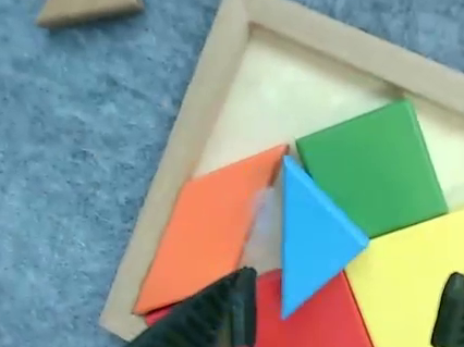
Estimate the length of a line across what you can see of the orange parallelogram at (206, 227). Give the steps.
Physical span ≈ 2.5 cm
Edge pixels: (172, 213), (245, 244)
Span in the image = √((245 - 172)² + (244 - 213)²) = 79 px
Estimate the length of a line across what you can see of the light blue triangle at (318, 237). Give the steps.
Physical span ≈ 2.4 cm
Edge pixels: (282, 237), (367, 237)
Span in the image = 367 - 282 = 85 px
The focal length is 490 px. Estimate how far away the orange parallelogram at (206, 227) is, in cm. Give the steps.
Depth = focal length · physical span / span in the image = 490 · 2.5 / 79 = 15.5 cm
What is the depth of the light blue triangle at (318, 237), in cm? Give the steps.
Depth = focal length · physical span / span in the image = 490 · 2.4 / 85 = 13.8 cm
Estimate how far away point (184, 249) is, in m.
0.155
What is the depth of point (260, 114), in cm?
15.3
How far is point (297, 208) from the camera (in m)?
0.140
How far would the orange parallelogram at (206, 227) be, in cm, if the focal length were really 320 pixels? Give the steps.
Depth = focal length · physical span / span in the image = 320 · 2.5 / 79 = 10.1 cm
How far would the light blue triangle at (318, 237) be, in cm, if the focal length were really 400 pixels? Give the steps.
Depth = focal length · physical span / span in the image = 400 · 2.4 / 85 = 11.3 cm
